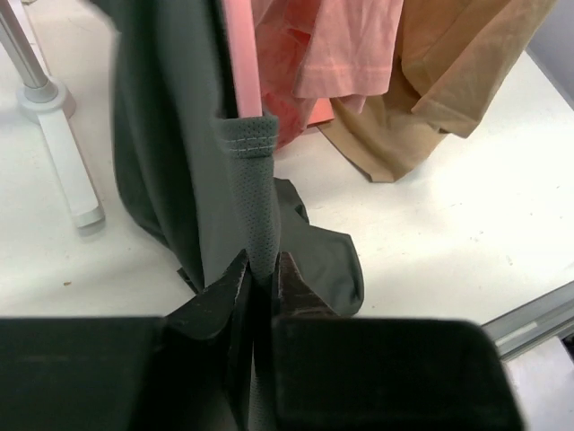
Q: distance camera pixel (215, 42)
Use cm.
A: 11.0 cm
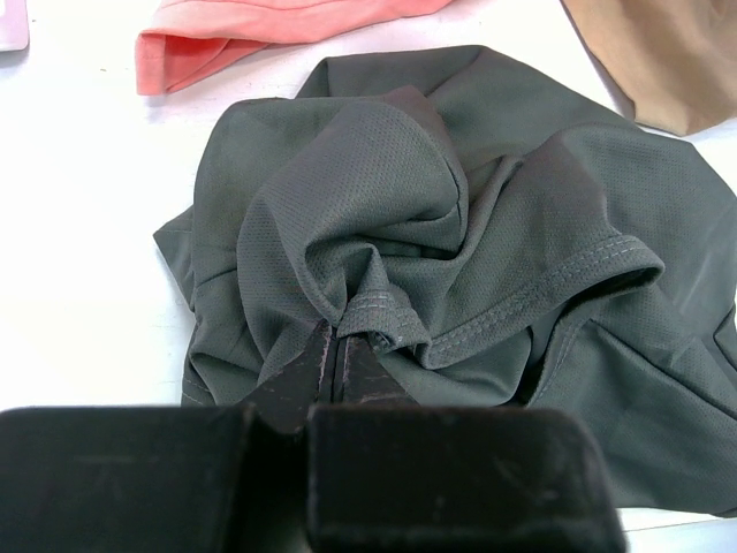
Q: distance camera pixel (620, 177)
Use cm.
A: 19.9 cm
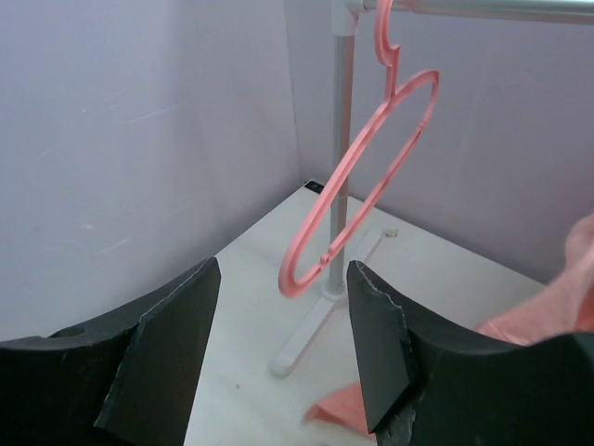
Q: distance camera pixel (432, 189)
Use cm.
A: 73.0 cm
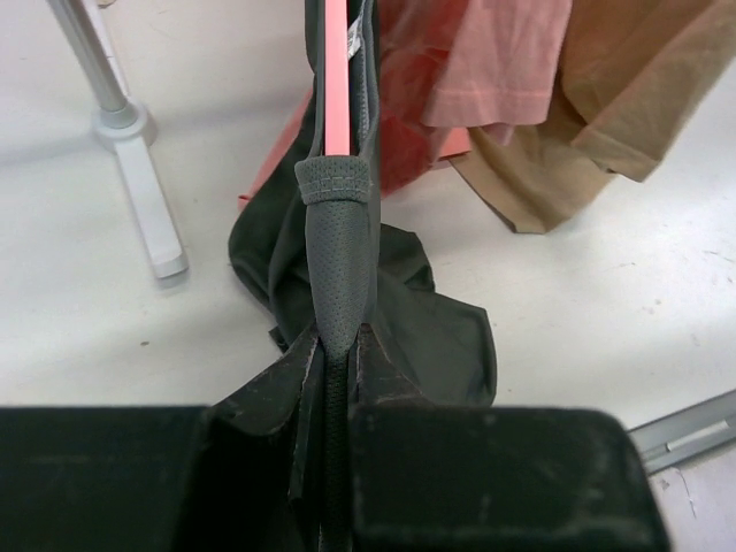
Q: distance camera pixel (174, 188)
Use cm.
A: 46.8 cm
